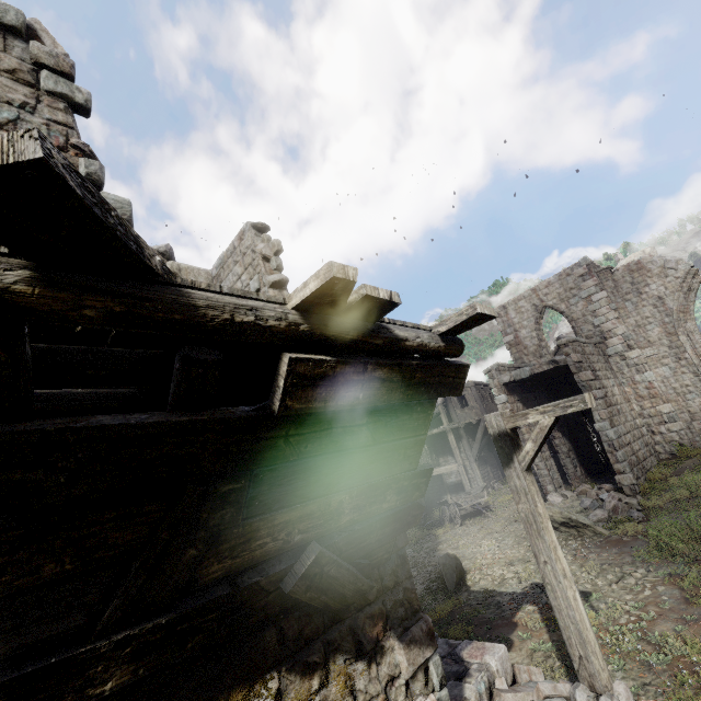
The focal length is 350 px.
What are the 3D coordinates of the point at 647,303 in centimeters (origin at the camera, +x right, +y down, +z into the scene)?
(1487, -233, 1753)

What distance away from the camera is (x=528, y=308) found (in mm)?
21578

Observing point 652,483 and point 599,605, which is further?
point 652,483

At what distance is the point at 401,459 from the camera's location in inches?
169

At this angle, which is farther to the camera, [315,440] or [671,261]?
[671,261]

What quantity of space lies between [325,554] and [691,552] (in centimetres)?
1046

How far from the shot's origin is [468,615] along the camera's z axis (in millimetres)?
9477

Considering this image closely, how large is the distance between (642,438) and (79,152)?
2162 cm

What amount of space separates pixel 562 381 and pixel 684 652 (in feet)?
51.8

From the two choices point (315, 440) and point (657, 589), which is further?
point (657, 589)

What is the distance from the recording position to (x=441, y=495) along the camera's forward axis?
2727cm

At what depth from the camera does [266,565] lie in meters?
3.16

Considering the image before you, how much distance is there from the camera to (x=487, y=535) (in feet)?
50.5

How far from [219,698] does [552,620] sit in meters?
8.19

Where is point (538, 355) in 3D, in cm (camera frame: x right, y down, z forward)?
(1129, 30, 2106)

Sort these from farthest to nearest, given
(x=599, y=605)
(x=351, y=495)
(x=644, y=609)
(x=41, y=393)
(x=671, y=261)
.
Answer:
(x=671, y=261)
(x=599, y=605)
(x=644, y=609)
(x=351, y=495)
(x=41, y=393)

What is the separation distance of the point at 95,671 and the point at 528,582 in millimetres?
11258

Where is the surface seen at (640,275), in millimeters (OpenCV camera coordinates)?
(14723, -3813, 17812)

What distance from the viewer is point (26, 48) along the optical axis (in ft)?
14.3

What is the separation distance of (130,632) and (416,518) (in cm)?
363

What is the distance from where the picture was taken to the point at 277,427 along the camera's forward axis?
2.82 metres

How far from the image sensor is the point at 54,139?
162 inches

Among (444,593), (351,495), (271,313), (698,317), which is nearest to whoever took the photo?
(271,313)
